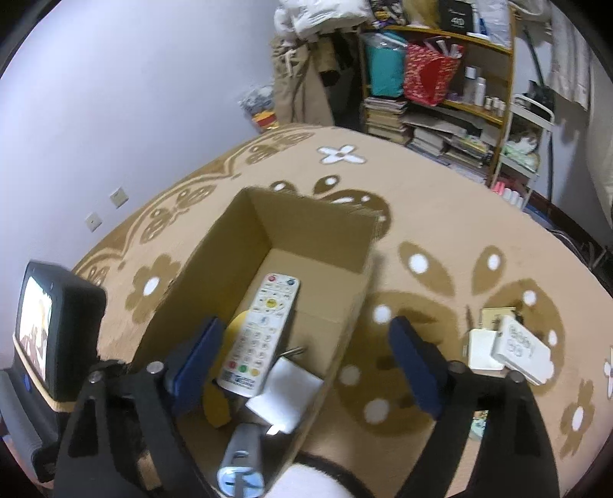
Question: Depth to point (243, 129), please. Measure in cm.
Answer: 121.4 cm.

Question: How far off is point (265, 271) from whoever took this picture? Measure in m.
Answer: 0.299 m.

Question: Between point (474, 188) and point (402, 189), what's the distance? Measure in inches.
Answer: 6.2 in.

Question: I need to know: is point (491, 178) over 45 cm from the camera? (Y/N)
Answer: Y.

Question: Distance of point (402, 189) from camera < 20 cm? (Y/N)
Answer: N.

